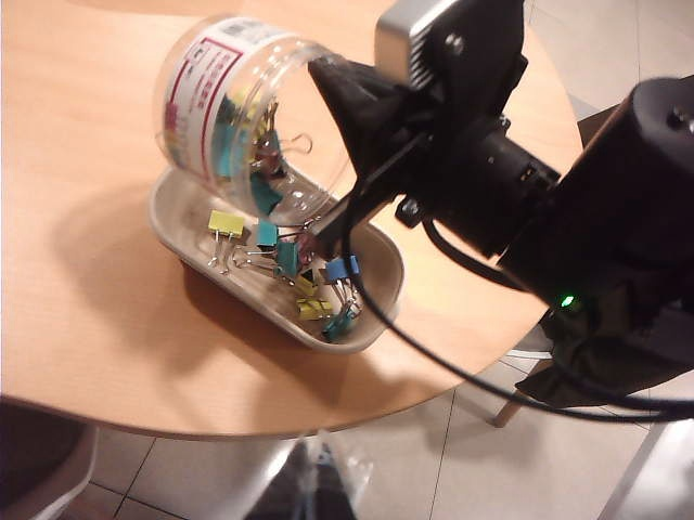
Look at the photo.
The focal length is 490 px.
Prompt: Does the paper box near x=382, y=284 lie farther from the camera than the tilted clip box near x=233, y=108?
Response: Yes.

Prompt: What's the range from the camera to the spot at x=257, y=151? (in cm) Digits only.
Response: 25.7

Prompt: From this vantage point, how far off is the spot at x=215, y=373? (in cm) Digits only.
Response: 34.0

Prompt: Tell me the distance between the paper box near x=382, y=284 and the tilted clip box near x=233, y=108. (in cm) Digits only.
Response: 18.5

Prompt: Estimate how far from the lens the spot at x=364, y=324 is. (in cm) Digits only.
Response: 36.1

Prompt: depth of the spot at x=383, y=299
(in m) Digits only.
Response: 0.370

